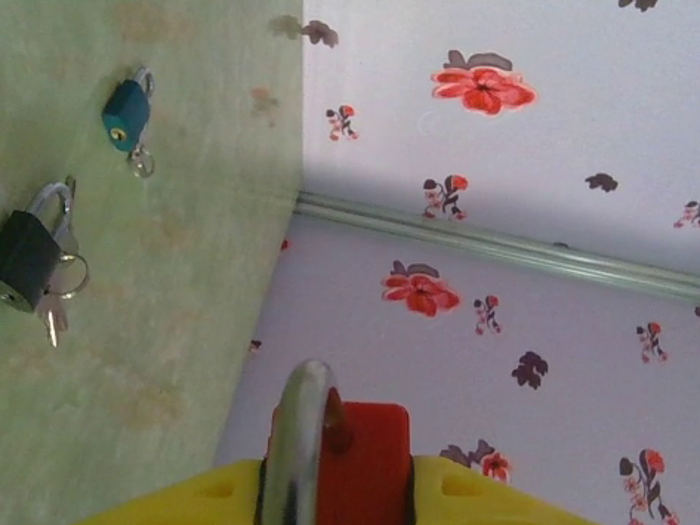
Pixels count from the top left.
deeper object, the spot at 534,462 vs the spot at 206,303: the spot at 534,462
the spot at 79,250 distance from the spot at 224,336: 34.2 centimetres
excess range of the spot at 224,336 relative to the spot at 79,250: 33.2 centimetres
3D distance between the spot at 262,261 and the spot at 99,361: 41.4 centimetres
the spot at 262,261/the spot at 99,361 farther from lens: the spot at 262,261
